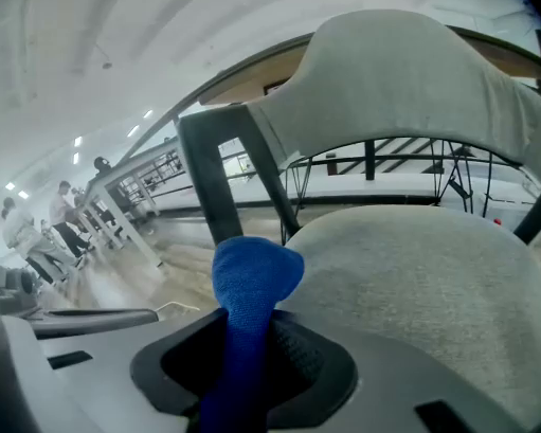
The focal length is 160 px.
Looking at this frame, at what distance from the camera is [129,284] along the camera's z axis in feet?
2.923

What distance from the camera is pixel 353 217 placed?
24.8 centimetres

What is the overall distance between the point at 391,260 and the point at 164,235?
1.730 metres

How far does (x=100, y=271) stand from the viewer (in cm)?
118.1

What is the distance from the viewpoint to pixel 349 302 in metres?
0.131

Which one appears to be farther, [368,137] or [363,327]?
[368,137]

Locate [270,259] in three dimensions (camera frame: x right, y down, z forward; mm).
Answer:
(0, 31, 112)

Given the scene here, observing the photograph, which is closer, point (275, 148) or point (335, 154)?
point (275, 148)

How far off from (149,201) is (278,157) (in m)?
2.360

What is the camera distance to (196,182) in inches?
5.15

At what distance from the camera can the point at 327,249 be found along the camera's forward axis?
0.654 ft

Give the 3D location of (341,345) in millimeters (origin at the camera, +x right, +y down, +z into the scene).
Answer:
(34, 56, 57)

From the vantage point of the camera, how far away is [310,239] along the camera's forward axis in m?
0.227

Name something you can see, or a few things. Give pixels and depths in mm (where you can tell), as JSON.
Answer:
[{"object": "blue cloth", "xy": [249, 280], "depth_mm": 99}, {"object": "seat", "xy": [434, 290]}]

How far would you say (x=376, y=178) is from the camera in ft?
3.307

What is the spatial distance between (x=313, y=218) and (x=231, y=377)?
0.972 metres

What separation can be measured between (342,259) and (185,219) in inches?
65.99

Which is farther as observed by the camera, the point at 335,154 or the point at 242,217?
the point at 335,154
